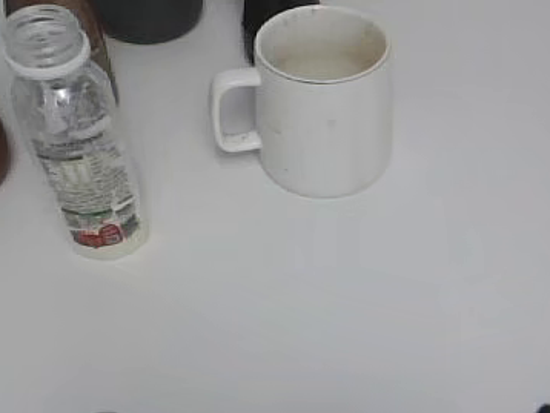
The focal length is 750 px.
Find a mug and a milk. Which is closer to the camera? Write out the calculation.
Mug: at (314, 99), depth ≈ 42.7 cm
Milk: at (77, 134), depth ≈ 38.6 cm
Depths: 38.6 < 42.7
Closer to the camera: milk
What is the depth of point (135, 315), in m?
0.423
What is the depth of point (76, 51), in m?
0.369
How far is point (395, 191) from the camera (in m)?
0.482
